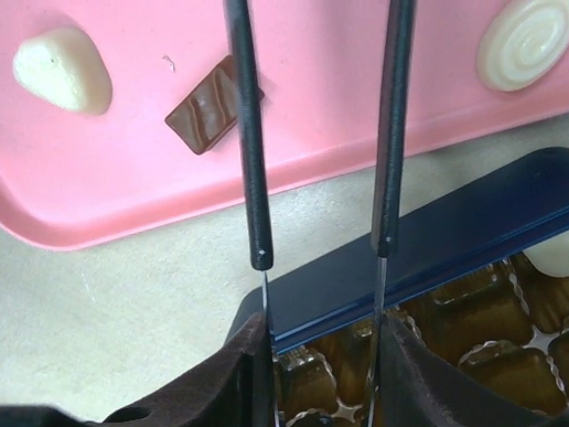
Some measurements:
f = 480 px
Which gripper side, left or right, should face away from the chocolate near (202, 118) for a sideways push, as the camera sees it?
=> right
To push the pink tray near (78, 181) aside, should the gripper travel along the right or left part of the frame?
=> left
